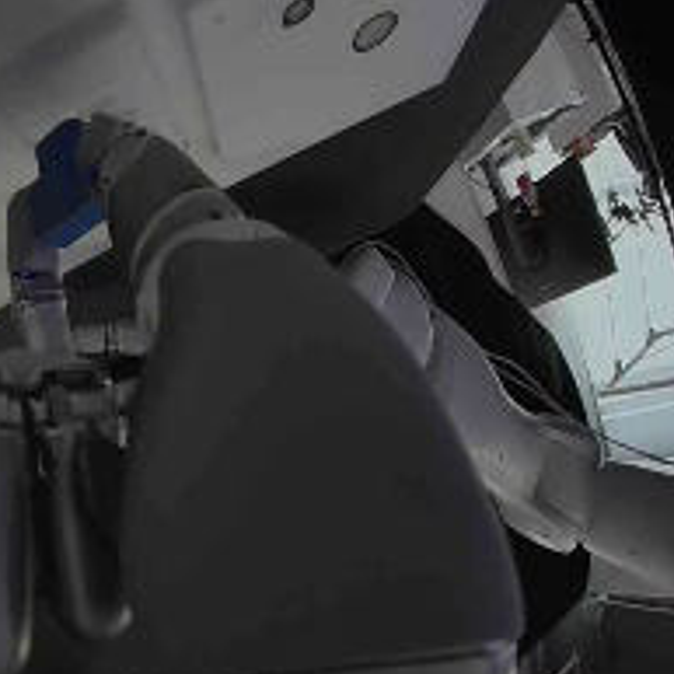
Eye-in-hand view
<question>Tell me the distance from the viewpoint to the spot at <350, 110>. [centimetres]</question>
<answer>27.1 cm.</answer>
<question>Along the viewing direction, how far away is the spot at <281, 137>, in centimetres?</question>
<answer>25.6 cm.</answer>
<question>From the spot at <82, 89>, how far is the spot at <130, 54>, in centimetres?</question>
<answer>1.9 cm.</answer>
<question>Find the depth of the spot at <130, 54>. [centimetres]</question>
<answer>13.2 cm.</answer>
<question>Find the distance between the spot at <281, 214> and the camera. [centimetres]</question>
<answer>40.7 cm.</answer>
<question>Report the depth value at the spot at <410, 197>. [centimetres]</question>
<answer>61.9 cm.</answer>
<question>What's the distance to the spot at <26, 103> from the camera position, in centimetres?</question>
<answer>11.7 cm.</answer>
